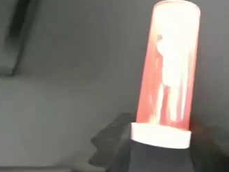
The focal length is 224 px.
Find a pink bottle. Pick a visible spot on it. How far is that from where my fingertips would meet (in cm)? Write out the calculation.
Where the fingertips would meet: at (157, 120), depth: about 10.9 cm
Pink bottle: at (169, 66), depth: about 10.1 cm
Forward = object depth - fingertip depth = 10.1 - 10.9 = -0.8 cm
Right of the fingertips: about 0.4 cm
Down from the fingertips: about -2.5 cm
Distance = sqrt(forward^2 + right^2 + down^2) = sqrt((-0.8)^2 + 0.4^2 + (-2.5)^2) = 2.7 cm
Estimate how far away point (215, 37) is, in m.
0.111
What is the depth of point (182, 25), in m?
0.105
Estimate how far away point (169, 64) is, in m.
0.101
